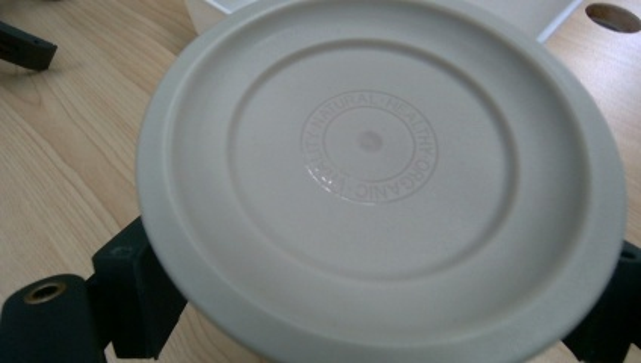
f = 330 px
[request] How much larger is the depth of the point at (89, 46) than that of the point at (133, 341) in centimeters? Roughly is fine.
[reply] Approx. 18 cm
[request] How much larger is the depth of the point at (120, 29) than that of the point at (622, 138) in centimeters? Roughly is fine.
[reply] Approx. 4 cm
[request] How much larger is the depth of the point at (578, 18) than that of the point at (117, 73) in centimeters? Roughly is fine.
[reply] Approx. 7 cm
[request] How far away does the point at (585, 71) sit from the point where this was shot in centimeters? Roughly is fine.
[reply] Approx. 26 cm
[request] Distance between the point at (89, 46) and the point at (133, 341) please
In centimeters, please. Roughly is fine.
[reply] Approx. 27 cm
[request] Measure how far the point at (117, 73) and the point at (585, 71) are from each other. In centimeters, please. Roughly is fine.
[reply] Approx. 36 cm
